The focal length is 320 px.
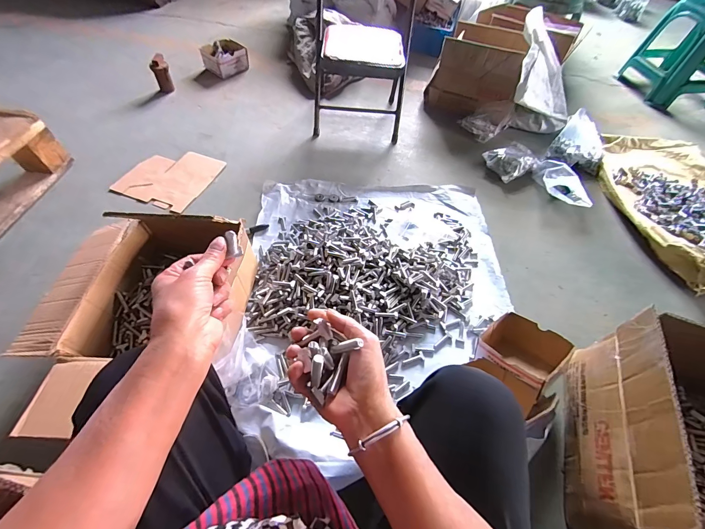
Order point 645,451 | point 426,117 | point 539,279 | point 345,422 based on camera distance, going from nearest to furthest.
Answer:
point 345,422 → point 645,451 → point 539,279 → point 426,117

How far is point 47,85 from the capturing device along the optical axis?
1387mm

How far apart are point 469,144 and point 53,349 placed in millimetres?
1385

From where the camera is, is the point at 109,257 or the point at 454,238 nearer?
the point at 109,257

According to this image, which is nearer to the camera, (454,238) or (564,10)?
(454,238)

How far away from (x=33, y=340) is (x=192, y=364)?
21.76 inches

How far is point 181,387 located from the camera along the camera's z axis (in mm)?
263

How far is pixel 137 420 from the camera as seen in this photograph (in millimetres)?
236

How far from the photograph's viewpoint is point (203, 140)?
120.4 centimetres

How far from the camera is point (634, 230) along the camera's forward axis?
3.317 feet

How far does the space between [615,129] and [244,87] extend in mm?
1606

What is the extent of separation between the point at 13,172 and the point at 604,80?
2.591m

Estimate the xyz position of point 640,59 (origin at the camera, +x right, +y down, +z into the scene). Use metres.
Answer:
(1.380, -0.983, 1.548)

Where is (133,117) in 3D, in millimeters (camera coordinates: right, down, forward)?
(-878, -588, 1293)

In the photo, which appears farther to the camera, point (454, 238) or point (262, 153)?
point (262, 153)

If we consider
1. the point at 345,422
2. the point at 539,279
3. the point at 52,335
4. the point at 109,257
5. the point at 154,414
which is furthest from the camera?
the point at 539,279

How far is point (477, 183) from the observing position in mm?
1154

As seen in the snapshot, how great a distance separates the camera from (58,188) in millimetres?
1002

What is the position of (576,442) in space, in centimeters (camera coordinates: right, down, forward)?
(43.3, 34.3, 62.2)

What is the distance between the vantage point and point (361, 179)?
3.708 ft

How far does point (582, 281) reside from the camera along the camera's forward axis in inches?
36.98

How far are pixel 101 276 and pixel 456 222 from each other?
3.016 feet

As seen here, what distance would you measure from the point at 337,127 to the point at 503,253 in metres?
0.805
